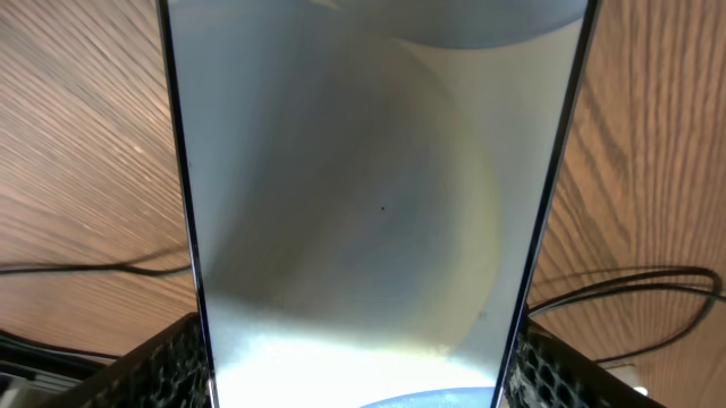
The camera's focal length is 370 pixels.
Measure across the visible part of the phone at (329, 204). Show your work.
True size: about 7.5 cm
Edge pixels: (185, 204), (549, 204)
Size in the image = 549 - 185 = 364 px
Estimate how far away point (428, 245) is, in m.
0.08
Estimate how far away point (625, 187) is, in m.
0.20
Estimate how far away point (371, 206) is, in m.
0.07
